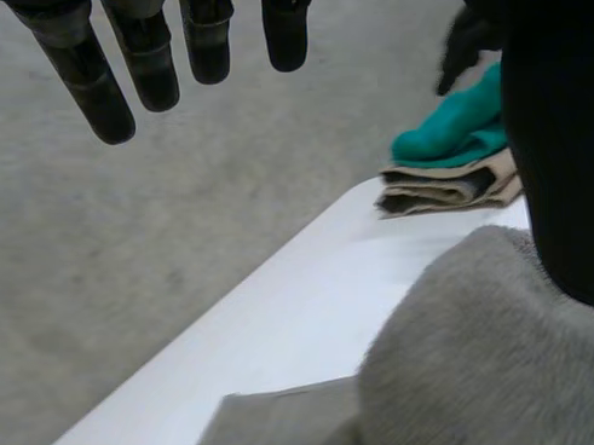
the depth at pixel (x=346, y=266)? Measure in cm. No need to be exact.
61 cm.
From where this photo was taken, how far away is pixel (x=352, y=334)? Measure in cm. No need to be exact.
46 cm.
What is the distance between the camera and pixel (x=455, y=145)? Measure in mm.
595 mm.
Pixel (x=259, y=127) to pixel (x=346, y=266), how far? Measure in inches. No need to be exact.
14 in.
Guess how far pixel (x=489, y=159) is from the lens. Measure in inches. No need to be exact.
22 in.
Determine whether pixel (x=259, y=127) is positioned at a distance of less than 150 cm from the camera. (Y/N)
Y.
